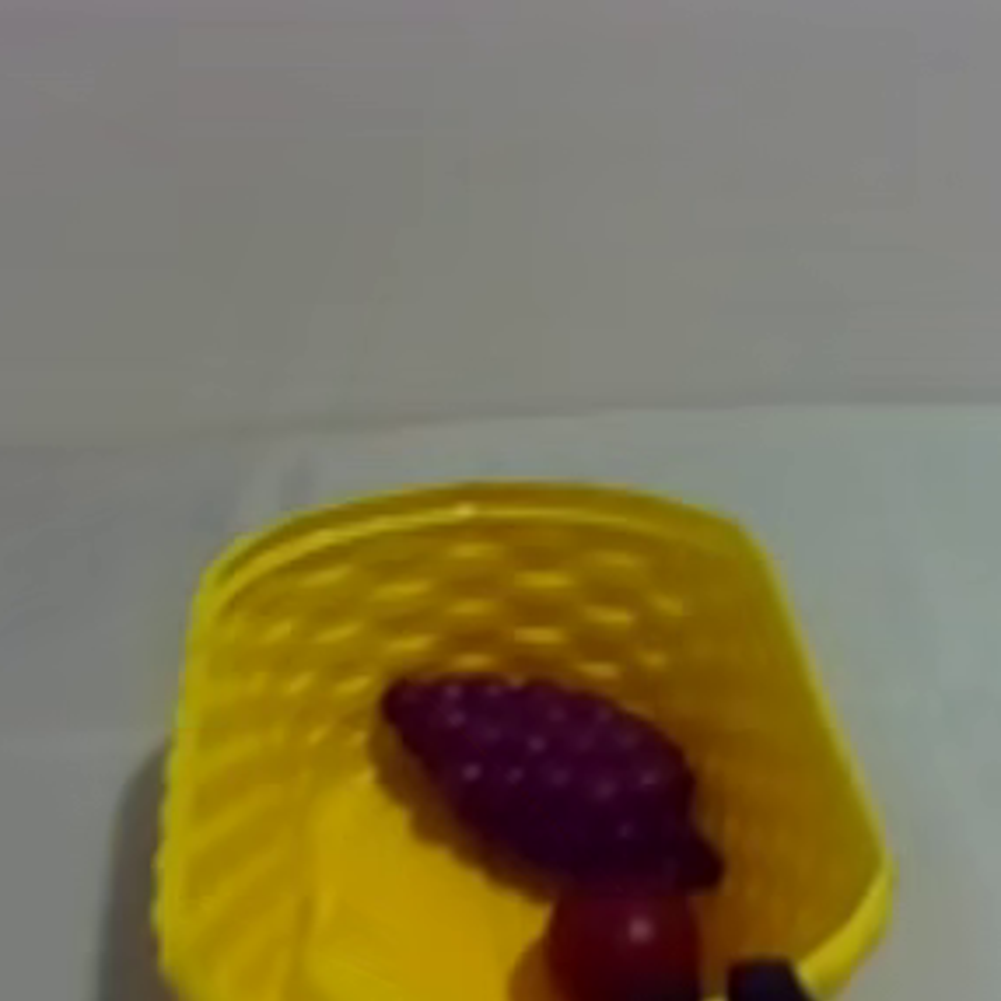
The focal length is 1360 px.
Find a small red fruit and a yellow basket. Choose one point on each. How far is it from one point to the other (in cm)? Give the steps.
Small red fruit: pixel (621, 943), depth: about 40.2 cm
Yellow basket: pixel (351, 967), depth: about 43.8 cm
Difference across the image: about 9.4 cm
Depth difference = 43.8 - 40.2 = 3.6 cm
Total distance = sqrt(difference across the image^2 + depth difference^2) = sqrt(9.4^2 + 3.6^2) = 10.1 cm
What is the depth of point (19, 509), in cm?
63.6
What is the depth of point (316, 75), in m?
0.584
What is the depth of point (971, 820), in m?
0.507
